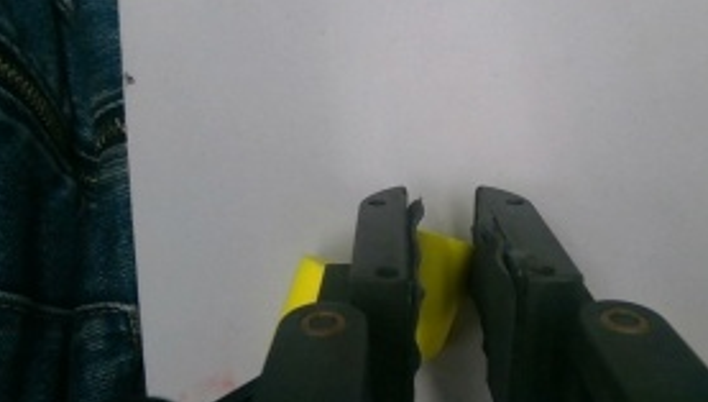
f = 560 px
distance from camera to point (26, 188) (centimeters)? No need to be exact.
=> 14 cm.
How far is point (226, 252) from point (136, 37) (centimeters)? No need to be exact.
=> 6 cm.
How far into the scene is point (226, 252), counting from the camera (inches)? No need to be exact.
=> 5 in.
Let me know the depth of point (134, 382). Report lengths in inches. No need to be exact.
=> 6 in.
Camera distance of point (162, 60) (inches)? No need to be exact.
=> 5 in.
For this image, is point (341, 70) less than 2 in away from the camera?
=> Nope.
